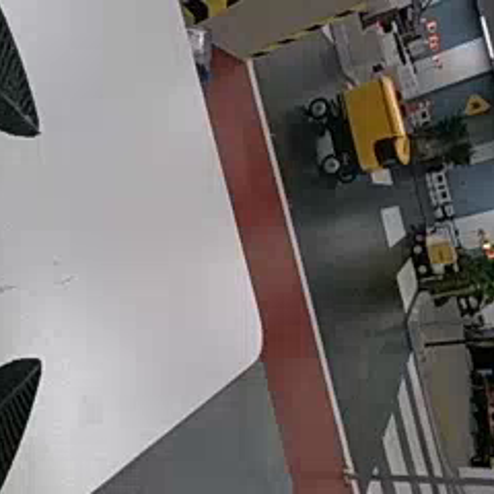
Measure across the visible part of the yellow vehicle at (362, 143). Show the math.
Actual size: about 74.0 cm
Edge pixels: (347, 91), (371, 172)
Size in the image = sqrt((371 - 347)^2 + (172 - 91)^2) = 84 px
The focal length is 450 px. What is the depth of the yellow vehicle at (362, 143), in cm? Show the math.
Distance = focal length * actual size / size in the image = 450 * 74.0 / 84 = 396.4 cm
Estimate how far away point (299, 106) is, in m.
4.05
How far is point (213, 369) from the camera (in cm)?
43.4
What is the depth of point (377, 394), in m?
4.04
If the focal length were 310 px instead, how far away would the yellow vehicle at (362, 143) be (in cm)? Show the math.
Distance = focal length * actual size / size in the image = 310 * 74.0 / 84 = 273.1 cm
